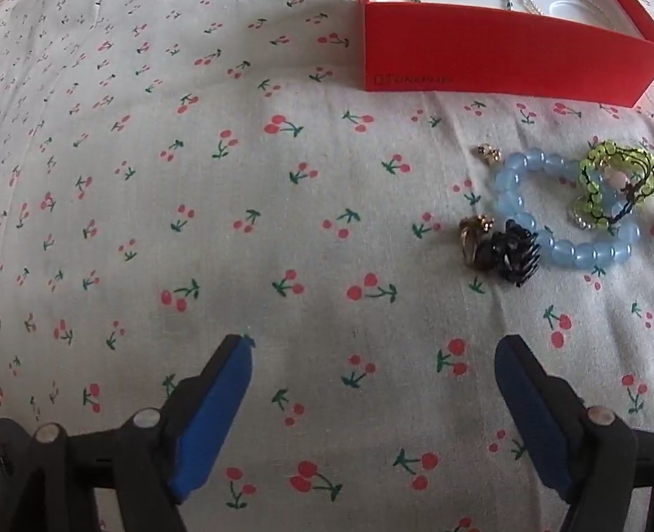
Q1. From where this photo was taken, how far away is point column 423, row 161, in inches? Just the number.
A1. 6.2

Q2. What's farther from the viewpoint: point column 203, row 119 or point column 331, row 277?
A2. point column 203, row 119

Q3. does the camera sit more than 9 inches from point column 388, row 526
A3. no

Q4. How far from the camera would you say point column 148, row 105 is, in inches? Just the number.
A4. 7.5

Q5. Kindly provide the distance between point column 203, row 119 and point column 423, row 161. Report lengths in inches. Just the number.
A5. 4.4

Q6. Tell me the distance from the viewpoint to point column 142, row 359. Report lengths in inches. Just the number.
A6. 5.6

Q7. Does point column 435, row 119 sit beyond the 2.8 inches mark from the camera?
A7. yes

Q8. How far would I have to move to get from point column 142, row 359 to point column 435, row 119 in a straight line, in inches? Just the number.
A8. 6.7

